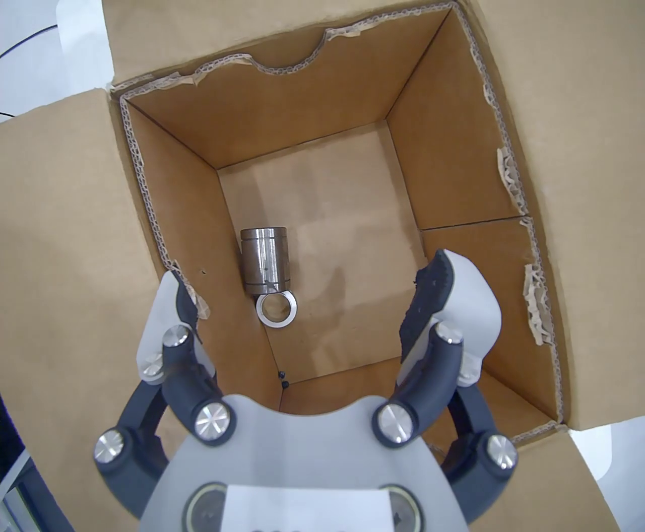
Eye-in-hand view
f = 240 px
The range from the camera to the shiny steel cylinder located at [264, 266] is 25.4 cm.
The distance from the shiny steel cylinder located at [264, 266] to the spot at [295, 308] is 6.9 cm.
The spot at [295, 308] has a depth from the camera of 29.0 cm.
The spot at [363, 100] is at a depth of 23.0 cm.
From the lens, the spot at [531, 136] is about 13.7 cm away.
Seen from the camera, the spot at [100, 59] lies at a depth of 28.9 cm.
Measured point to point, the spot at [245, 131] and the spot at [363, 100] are 11.9 cm apart.
